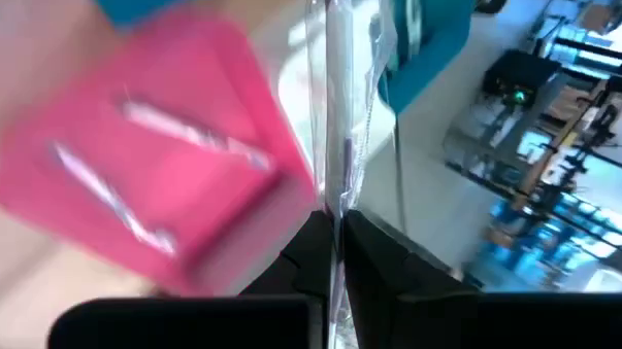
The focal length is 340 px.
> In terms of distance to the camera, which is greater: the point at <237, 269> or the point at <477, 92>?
The point at <477, 92>
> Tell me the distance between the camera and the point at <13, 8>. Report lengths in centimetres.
19.9cm
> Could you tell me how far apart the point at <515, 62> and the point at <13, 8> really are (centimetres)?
378.9cm
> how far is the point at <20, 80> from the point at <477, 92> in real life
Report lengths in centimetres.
368.4cm
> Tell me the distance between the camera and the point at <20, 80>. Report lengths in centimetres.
21.8cm
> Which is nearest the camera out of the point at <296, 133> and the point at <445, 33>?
The point at <296, 133>
